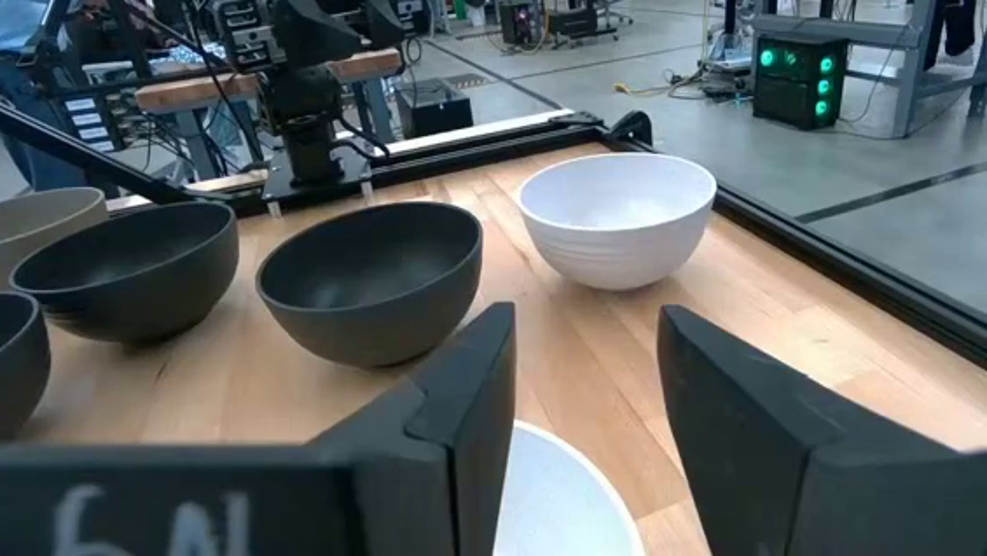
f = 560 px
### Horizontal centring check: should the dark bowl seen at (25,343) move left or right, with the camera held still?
right

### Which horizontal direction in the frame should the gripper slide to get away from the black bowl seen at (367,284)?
right

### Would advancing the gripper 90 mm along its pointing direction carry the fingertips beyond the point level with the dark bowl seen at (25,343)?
no

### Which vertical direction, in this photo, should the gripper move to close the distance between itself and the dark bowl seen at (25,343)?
down

